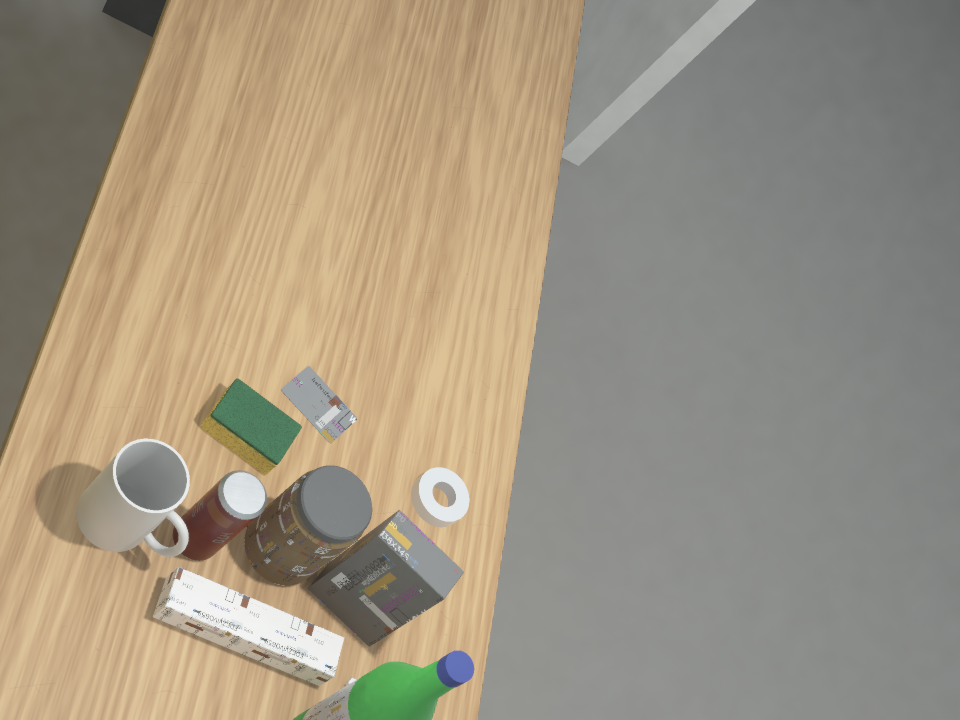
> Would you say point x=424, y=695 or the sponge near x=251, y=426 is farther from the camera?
the sponge near x=251, y=426
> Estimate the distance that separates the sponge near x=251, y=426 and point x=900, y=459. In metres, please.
2.2 m
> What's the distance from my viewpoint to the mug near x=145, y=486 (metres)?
1.6 m
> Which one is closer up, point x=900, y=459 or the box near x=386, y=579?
the box near x=386, y=579
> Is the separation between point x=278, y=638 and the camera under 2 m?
yes
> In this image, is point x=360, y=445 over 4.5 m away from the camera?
no
